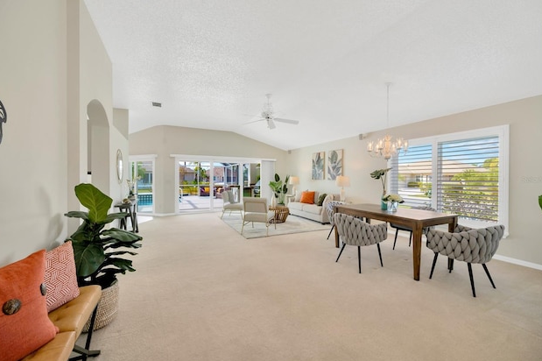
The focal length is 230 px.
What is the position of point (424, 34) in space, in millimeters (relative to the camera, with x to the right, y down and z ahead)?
(1824, -1737, 2706)

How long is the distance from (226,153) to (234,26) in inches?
247

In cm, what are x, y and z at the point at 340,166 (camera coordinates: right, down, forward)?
(208, -44, 686)

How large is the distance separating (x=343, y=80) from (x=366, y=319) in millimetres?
3612

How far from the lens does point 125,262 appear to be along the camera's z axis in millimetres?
1992

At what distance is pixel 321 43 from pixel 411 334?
3.33 meters

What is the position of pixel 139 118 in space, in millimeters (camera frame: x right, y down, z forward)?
(-3929, -1852, 6867)

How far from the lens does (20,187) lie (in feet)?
4.88

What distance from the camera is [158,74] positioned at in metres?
4.05

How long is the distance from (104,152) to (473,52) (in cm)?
543

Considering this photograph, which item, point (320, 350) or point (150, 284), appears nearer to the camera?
point (320, 350)

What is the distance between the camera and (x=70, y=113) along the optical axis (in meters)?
2.17

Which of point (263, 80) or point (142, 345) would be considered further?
point (263, 80)

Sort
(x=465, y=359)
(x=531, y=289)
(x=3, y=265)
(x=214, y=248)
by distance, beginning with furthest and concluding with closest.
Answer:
(x=214, y=248) > (x=531, y=289) > (x=465, y=359) > (x=3, y=265)

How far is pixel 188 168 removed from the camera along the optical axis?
8.52 m

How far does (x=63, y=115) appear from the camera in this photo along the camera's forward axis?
2.08 metres

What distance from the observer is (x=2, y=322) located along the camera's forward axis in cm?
96

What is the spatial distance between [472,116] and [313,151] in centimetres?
465

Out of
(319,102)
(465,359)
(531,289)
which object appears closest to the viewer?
(465,359)

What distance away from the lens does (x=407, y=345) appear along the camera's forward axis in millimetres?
1771

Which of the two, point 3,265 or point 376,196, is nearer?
point 3,265

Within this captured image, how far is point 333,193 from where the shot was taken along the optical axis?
284 inches

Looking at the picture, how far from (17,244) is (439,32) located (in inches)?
170
